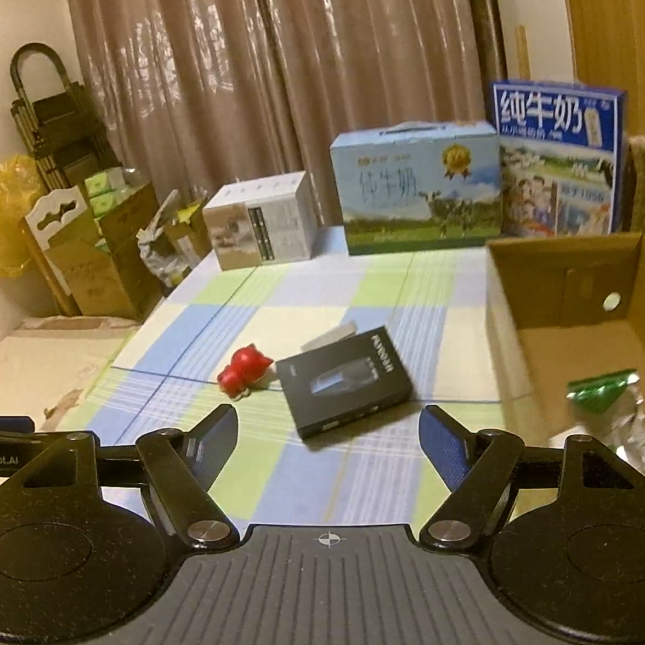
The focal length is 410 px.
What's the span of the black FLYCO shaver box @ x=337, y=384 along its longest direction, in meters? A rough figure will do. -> Looks like 0.12 m.
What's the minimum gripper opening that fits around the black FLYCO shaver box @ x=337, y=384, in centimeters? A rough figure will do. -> 8 cm, roughly.
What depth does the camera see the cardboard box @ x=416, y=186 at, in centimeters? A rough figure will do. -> It's roughly 63 cm from the lens.
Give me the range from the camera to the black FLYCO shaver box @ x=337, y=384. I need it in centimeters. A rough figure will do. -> Close to 41 cm.
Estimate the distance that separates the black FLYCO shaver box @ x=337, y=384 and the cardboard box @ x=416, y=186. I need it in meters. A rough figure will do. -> I'd say 0.38 m.
